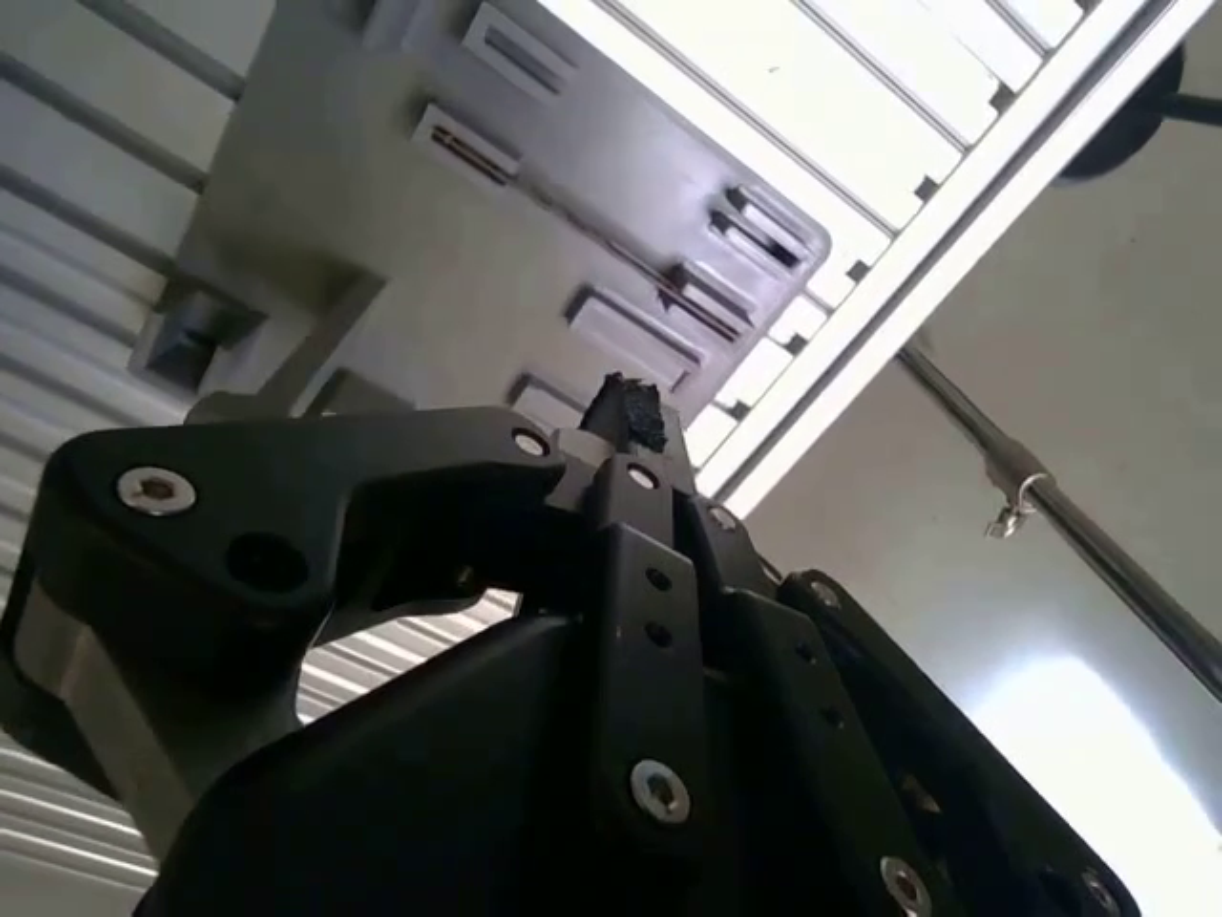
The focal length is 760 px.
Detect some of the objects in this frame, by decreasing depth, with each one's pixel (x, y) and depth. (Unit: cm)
- black round base: [1133, 127]; 98.6 cm
- thin metal rod: [1009, 463]; 48.8 cm
- thin metal rod: [835, 186]; 30.0 cm
- thin metal rod: [948, 132]; 29.1 cm

